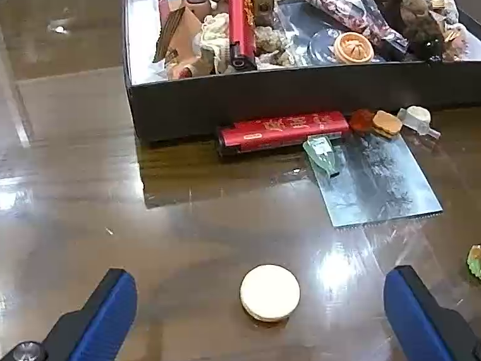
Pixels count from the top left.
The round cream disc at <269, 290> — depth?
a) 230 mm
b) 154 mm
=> b)
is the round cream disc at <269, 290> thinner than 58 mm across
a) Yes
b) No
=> a)
